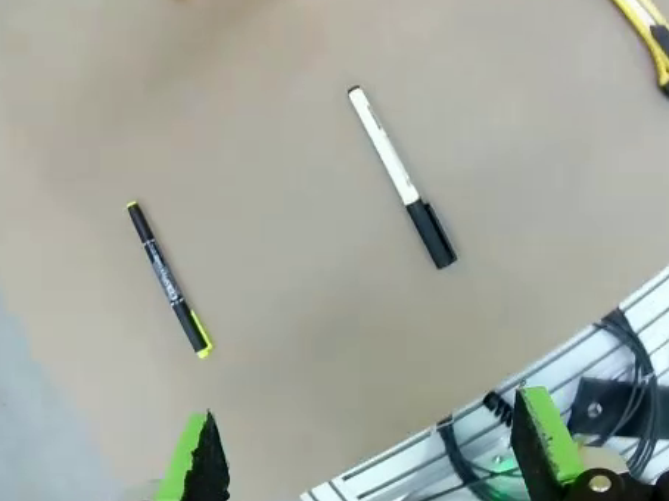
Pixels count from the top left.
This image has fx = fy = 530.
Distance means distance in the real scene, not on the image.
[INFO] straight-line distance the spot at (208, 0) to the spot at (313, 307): 0.247 metres
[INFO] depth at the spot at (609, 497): 0.084 metres
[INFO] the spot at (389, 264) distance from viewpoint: 0.376 metres
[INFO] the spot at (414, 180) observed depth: 0.364 metres
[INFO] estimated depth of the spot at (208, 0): 0.371 metres
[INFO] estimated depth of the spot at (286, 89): 0.371 metres
